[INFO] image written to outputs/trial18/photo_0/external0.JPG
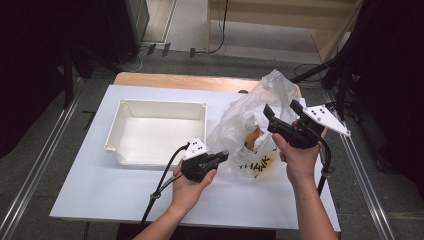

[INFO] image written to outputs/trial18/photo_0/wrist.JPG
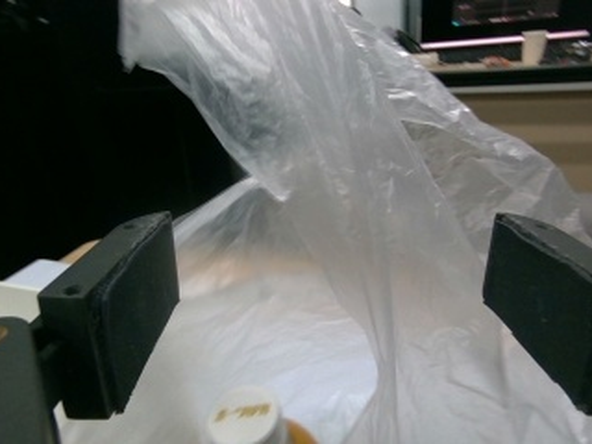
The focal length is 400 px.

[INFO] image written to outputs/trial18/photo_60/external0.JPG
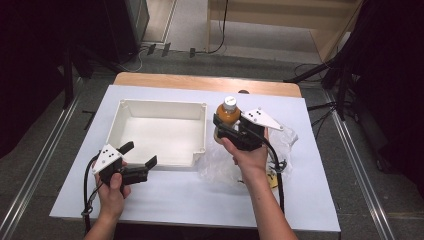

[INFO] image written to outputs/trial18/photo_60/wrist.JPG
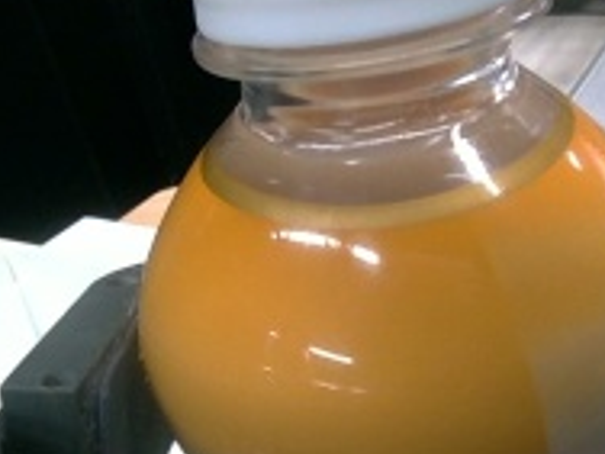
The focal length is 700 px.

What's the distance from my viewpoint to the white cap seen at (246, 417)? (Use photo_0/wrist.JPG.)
It's roughly 15.4 cm from the lens.
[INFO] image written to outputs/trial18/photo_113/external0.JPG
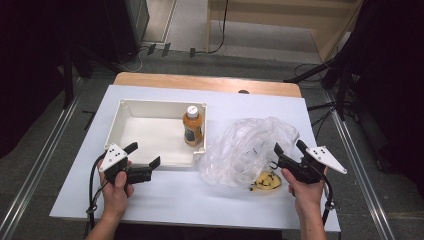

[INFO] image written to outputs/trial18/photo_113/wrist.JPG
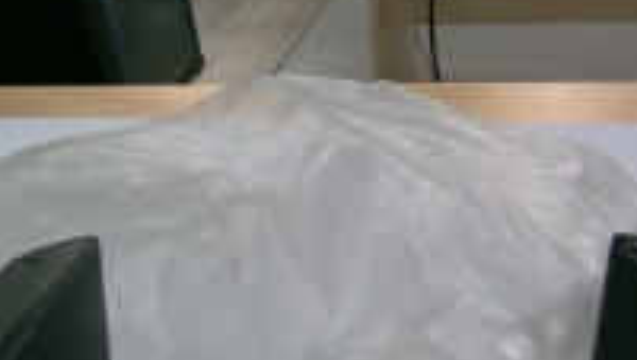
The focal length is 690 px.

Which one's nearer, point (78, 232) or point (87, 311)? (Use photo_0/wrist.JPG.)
Point (87, 311).
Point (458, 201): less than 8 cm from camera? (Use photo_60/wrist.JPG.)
Yes.
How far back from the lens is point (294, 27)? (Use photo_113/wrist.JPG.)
Its depth is about 268.4 cm.
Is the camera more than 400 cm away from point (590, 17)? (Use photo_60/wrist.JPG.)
No.
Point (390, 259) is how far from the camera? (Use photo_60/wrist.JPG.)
Maybe 6.1 cm.
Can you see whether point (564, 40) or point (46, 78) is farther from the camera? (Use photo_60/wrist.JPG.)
The farther one is point (564, 40).
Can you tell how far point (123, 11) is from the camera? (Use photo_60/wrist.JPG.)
It's about 137.2 cm away.
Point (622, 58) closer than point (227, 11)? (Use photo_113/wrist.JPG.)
Yes.
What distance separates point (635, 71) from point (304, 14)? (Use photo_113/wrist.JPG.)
It's about 129.1 cm.
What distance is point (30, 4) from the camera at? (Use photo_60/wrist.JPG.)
Close to 134.0 cm.
